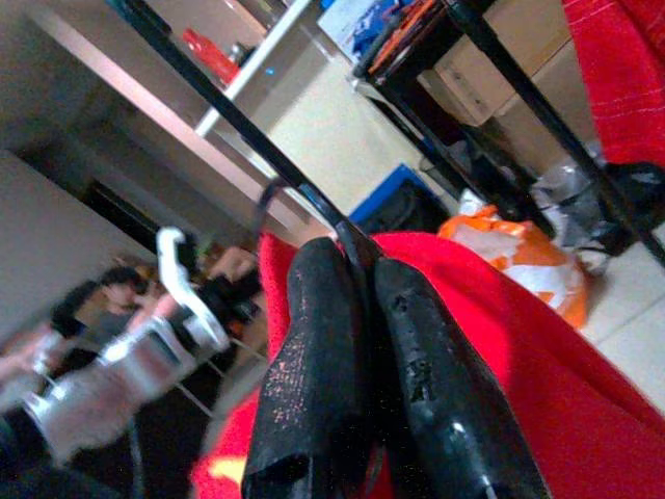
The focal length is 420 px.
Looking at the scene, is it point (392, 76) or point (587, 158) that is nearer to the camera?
point (587, 158)

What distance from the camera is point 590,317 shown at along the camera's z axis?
3.142 ft

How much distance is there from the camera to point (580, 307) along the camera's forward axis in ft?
3.091

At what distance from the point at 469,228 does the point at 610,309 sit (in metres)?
0.356

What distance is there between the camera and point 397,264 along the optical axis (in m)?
0.084

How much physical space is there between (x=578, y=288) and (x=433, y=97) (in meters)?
0.572

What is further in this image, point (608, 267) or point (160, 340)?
point (608, 267)

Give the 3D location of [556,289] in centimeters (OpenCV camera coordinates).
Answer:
(49.3, 9.6, 91.1)

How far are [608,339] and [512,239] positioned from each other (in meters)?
0.309

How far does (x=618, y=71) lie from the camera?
0.405 meters

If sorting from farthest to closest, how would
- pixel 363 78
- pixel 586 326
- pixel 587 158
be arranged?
pixel 363 78
pixel 586 326
pixel 587 158

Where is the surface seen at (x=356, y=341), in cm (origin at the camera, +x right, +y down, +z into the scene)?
(0.4, 1.4, 6.3)

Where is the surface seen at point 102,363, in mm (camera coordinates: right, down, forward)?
(-243, 125, 445)

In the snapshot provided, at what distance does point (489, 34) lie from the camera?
59.5 centimetres

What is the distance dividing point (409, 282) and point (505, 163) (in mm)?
1171

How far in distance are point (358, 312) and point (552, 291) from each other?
0.976 metres

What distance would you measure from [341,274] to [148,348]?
17.19 inches

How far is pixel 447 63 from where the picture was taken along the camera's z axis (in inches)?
40.32

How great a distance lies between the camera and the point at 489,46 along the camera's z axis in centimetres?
60.0

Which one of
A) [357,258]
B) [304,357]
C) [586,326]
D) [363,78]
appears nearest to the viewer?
[304,357]

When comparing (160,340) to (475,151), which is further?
(475,151)

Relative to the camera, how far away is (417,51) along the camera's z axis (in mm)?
998

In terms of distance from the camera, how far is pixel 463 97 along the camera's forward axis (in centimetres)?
105.6
